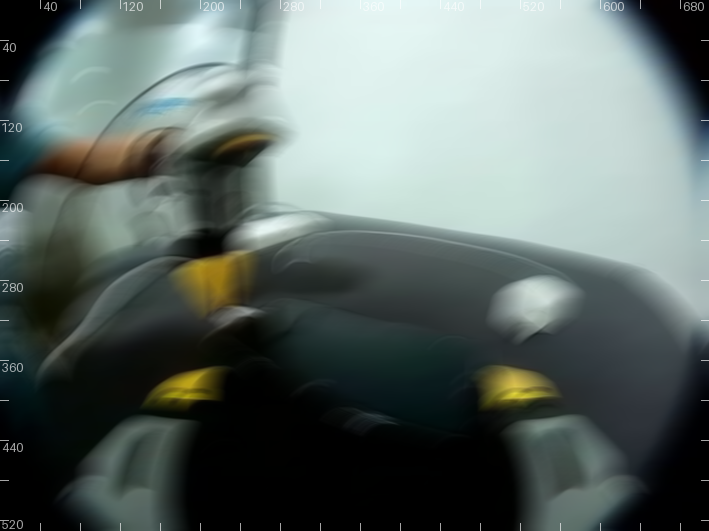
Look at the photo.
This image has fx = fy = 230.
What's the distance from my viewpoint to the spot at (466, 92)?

about 38.4cm

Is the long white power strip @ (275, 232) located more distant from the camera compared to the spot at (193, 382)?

yes

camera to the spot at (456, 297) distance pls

about 20.8cm

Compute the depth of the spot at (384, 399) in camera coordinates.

about 7.8cm

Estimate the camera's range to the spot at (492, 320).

about 16.3cm

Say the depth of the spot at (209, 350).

about 12.1cm

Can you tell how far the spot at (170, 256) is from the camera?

about 34.3cm

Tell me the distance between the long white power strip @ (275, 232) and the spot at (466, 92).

about 52.4cm

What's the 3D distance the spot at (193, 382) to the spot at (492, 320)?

about 20.2cm

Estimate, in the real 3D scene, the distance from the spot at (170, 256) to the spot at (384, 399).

about 45.1cm

